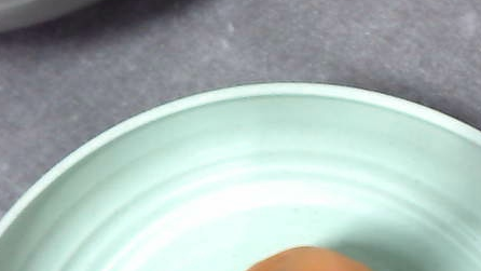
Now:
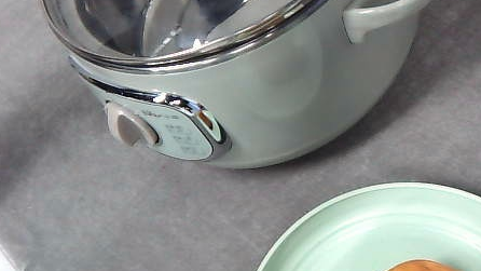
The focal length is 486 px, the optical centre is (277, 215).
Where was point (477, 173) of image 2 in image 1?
[453, 63]
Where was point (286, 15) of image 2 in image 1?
out of view
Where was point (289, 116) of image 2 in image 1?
out of view
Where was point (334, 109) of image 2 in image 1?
out of view
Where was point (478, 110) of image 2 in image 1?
out of view
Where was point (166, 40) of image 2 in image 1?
out of view
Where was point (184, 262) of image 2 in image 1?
out of view
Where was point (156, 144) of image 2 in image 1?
out of view
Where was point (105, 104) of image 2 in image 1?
out of view
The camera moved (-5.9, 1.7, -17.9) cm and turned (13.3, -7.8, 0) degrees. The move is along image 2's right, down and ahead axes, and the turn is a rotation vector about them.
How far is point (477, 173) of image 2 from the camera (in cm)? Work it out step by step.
Match in image 1: (453, 63)
Lens distortion: small
Corrected for the turn = (453, 63) rotated by (-13.3, 7.8, 0) degrees = (522, 175)
Disparity in x = 522 - 477 = 45 px
Pixels from centre = 522 - 277 = 245 px
Depth = (focal length * move right - pixels from centre * move ahead) / disparity = (486 * (-5.9) - 245 * (-17.9)) / 45 = (-2867.4 - (-4385.5)) / 45 = 1518.1 / 45 = 33.7 cm
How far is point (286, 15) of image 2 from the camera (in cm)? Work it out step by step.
Match in image 1: out of view, so can't triangulate
Depth ~ 25.0 cm
